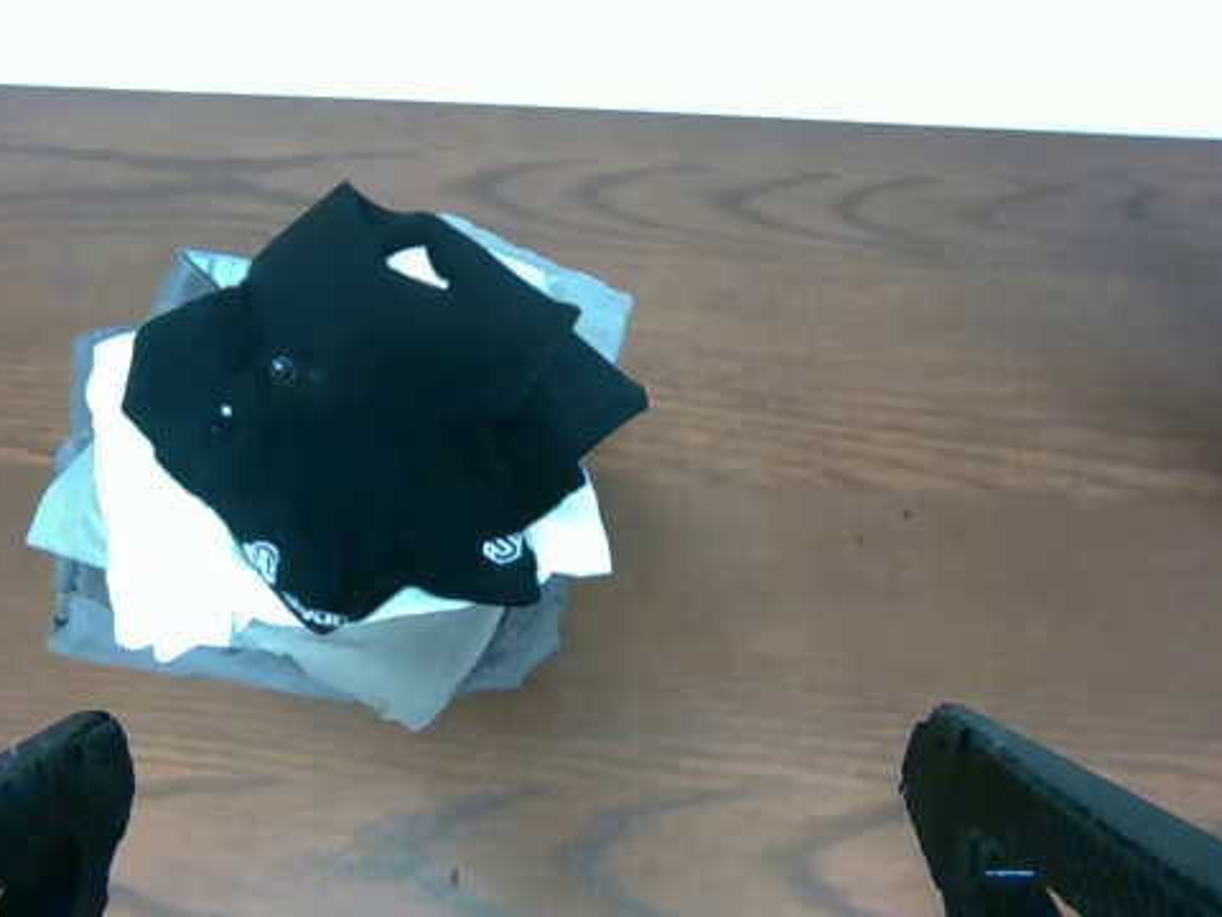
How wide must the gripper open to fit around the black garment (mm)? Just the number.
195

